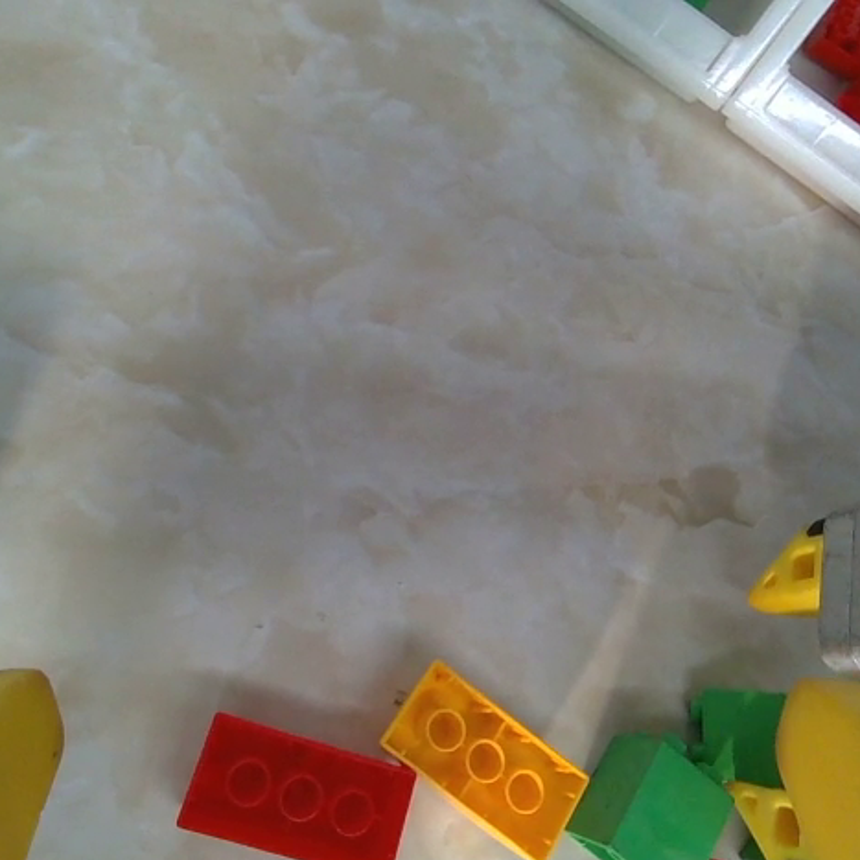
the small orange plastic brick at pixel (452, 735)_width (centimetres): 3
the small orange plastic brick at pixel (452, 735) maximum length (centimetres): 6
